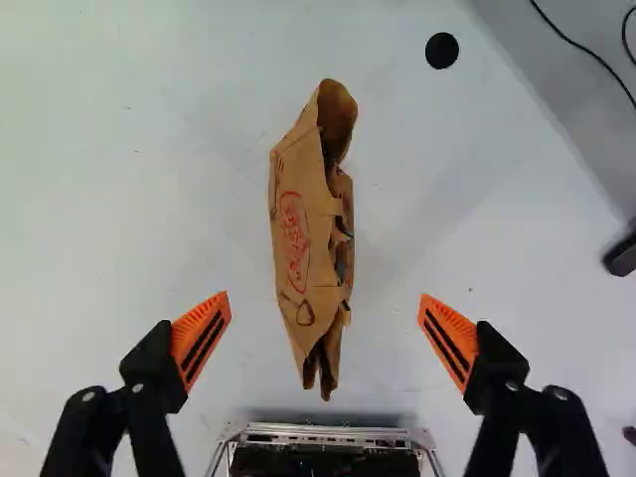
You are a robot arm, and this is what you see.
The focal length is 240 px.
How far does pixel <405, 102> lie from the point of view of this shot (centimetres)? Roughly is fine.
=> Around 53 centimetres.
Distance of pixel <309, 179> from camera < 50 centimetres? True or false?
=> True.
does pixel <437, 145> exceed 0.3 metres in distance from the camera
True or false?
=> True.
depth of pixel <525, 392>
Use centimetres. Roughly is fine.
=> Approximately 10 centimetres.
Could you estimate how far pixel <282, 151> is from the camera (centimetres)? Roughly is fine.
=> I'd say 35 centimetres.
